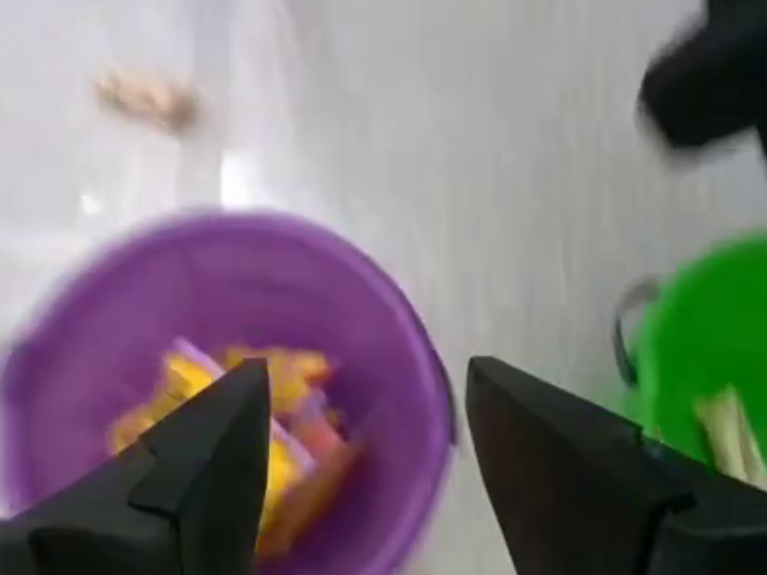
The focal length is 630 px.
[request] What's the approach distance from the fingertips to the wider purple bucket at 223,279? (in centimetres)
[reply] 17.7
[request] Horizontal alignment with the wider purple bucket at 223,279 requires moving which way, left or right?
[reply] left
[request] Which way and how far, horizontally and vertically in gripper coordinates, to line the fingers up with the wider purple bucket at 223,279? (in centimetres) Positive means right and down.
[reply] (-5.0, 4.0)
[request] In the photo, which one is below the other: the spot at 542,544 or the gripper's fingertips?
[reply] the spot at 542,544
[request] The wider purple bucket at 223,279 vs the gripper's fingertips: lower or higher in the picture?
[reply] higher
